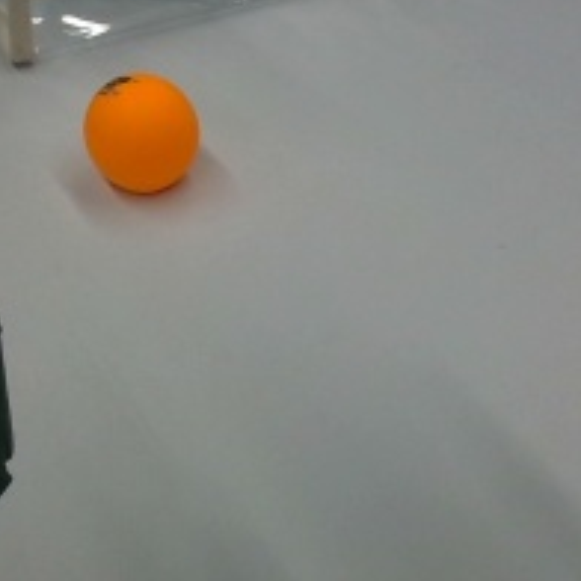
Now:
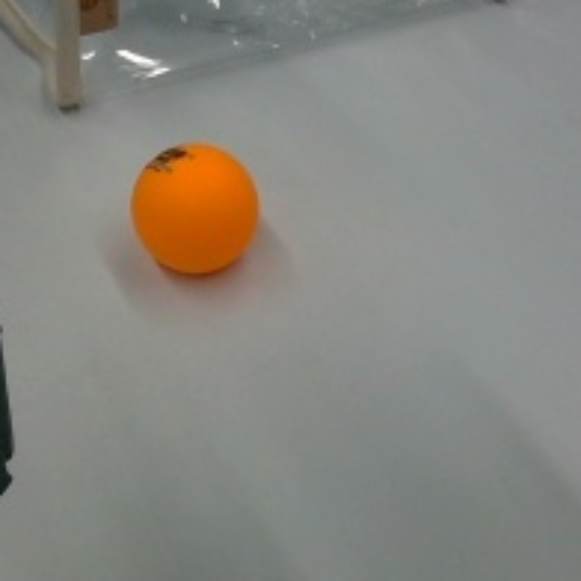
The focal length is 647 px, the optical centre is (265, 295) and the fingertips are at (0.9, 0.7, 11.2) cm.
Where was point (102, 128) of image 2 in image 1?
[54, 81]
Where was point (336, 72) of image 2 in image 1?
[269, 30]
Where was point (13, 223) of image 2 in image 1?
out of view
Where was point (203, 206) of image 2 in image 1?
[148, 126]
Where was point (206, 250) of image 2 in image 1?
[152, 168]
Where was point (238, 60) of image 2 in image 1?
[178, 20]
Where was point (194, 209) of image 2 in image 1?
[140, 129]
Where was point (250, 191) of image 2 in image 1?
[191, 114]
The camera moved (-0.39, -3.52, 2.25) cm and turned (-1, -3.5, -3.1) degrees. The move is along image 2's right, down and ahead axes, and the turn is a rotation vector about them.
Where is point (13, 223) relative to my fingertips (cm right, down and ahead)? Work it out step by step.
Same point in image 1: out of view, so can't triangulate
Estimated depth ≈ 22.0 cm
Right of the camera = (x - centre x) × depth / focal length = (13 - 265) × 22.0 / 647 = -8.6 cm
Down from the camera = (y - centre y) × depth / focal length = (223 - 295) × 22.0 / 647 = -2.4 cm
Offset = (right, down, depth) - fingertips = (-8.6, -2.4, 22.0) - (0.9, 0.7, 11.2) = (-9.5, -3.1, 10.8) cm
Would closing now pinch that exact spot? no
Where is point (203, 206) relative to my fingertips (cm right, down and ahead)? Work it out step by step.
Same point in image 1: (148, 126)
Lens distortion: small
Without the rotation = (148, 126) rotated by (1, 3.5, 3.1) degrees = (197, 110)
Parallax in y = 110 - 206 = -96 px
Pixels from centre = 110 - 295 = -185 px
Depth = (focal length × move down - pixels from centre × move ahead) / parallax = (647 × (-3.52) - (-185) × 2.25) / (-96) = (-2277.44 - (-416.25)) / (-96) = -1861.19 / (-96) = 19.4 cm
Right of the camera = (x - centre x) × depth / focal length = (203 - 265) × 19.4 / 647 = -1.9 cm
Down from the camera = (y - centre y) × depth / focal length = (206 - 295) × 19.4 / 647 = -2.7 cm
Offset = (right, down, depth) - fingertips = (-1.9, -2.7, 19.4) - (0.9, 0.7, 11.2) = (-2.8, -3.4, 8.2) cm
Would closing now pinch that exact spot? no
